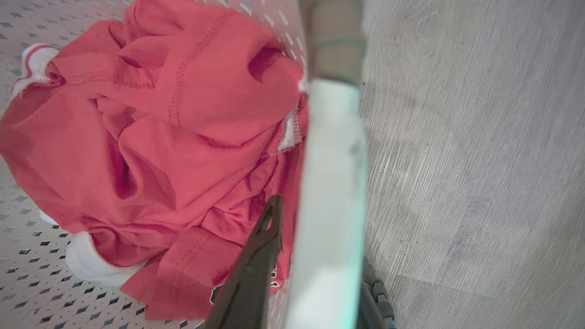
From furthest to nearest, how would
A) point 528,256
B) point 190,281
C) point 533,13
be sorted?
point 528,256
point 533,13
point 190,281

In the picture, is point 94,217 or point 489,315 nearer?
point 94,217

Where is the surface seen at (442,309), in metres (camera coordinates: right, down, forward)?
(0.280, 0.271, 0.403)

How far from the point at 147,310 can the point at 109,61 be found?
0.185 meters

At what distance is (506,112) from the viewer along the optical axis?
13.96 inches

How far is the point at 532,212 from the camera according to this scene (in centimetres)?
36.1

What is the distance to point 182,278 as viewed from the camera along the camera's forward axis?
0.563 ft

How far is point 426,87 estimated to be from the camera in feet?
1.208

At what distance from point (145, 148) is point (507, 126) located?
49.8 centimetres

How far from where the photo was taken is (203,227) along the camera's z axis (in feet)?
0.596

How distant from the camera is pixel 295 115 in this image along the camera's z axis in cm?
15.4

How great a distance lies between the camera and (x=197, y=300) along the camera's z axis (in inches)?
6.93

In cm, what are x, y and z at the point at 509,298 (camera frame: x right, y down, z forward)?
(39.3, 24.4, 38.1)

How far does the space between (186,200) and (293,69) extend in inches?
4.58

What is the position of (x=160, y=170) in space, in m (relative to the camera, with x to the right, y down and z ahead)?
(-0.090, 0.005, 0.156)

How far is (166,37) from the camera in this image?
4.76 inches

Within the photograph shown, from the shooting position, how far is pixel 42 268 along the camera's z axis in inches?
7.10

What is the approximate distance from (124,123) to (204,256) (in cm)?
11.2

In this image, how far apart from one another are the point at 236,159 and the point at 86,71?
10.2cm

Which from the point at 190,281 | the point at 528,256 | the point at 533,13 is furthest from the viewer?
the point at 528,256
